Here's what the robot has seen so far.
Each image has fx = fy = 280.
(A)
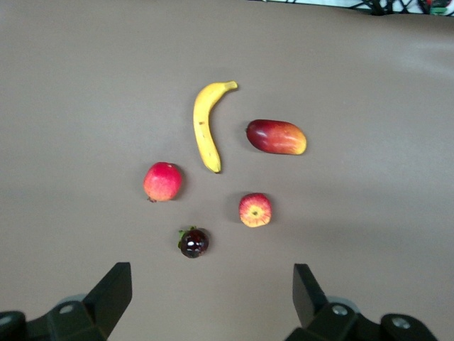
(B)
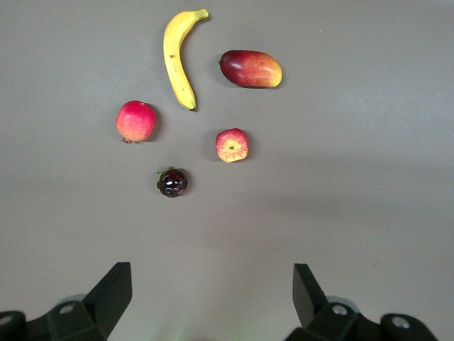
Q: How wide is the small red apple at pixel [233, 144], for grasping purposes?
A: Approx. 64 millimeters.
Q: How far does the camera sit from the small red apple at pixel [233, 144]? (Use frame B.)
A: Approx. 525 millimeters.
